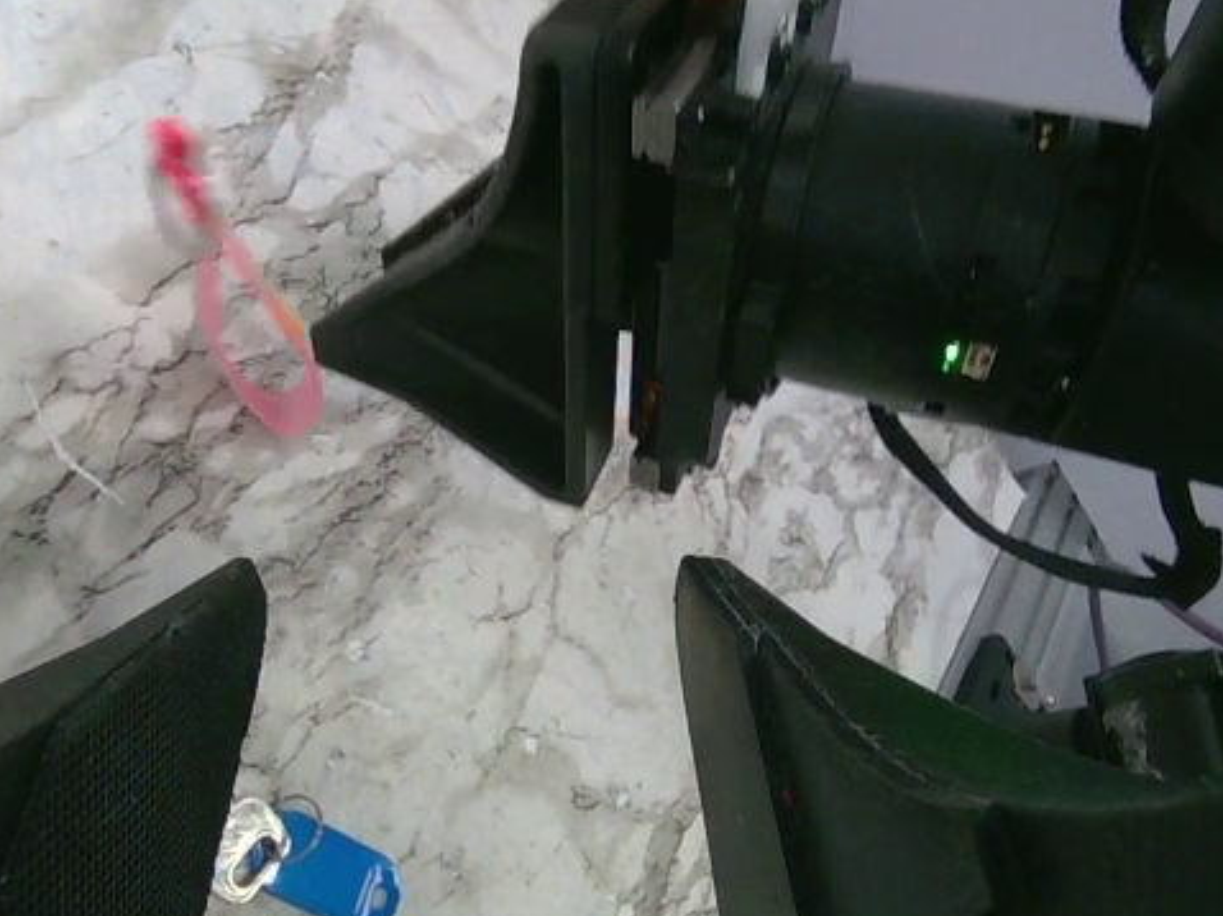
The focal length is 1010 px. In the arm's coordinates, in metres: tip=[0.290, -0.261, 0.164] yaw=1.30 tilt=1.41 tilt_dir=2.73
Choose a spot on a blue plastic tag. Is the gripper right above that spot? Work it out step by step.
Blue plastic tag: at (336, 878)
Where the gripper would land: (109, 749)
Gap right in the picture ≈ 0.067 m
Gap up in the picture ≈ -0.027 m
Picture right, in the arm's axes = (cos(yaw), sin(yaw)) = (cos(1.30), sin(1.30)) = (0.267, 0.964)
Picture up, in the arm's axes = (-sin(yaw), cos(yaw)) = (-0.964, 0.267)
Move = gap right * picture right + gap up * picture up = 0.067 * (0.267, 0.964) + (-0.027) * (-0.964, 0.267) = (0.044, 0.057) m
New position = tip + move = (0.290, -0.261) + (0.044, 0.057) = (0.334, -0.204) m
Distance to move = sqrt(0.044^2 + 0.057^2) = 0.072 m
Lined up (within 0.02 m)? 0.072 >= 0.02, so no
